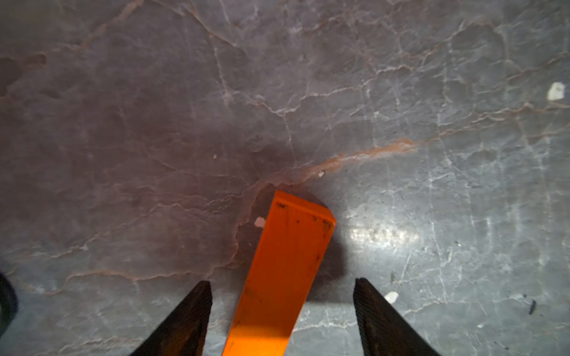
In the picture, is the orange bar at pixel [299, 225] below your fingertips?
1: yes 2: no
2
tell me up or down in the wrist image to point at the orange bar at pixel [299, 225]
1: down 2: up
2
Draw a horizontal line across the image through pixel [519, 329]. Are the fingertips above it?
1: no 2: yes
2
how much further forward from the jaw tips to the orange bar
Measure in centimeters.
0.5 cm
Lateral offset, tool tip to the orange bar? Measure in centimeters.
0.7 cm to the right
